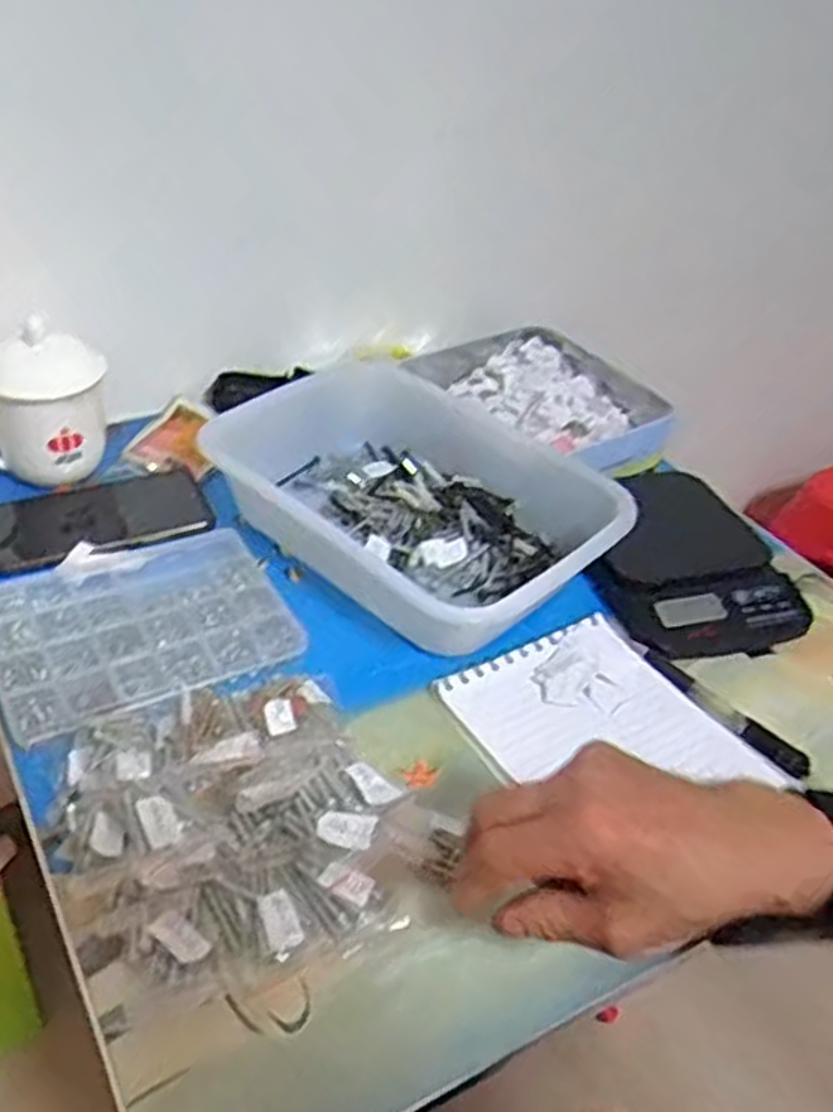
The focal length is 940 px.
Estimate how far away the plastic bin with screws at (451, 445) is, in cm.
70.3
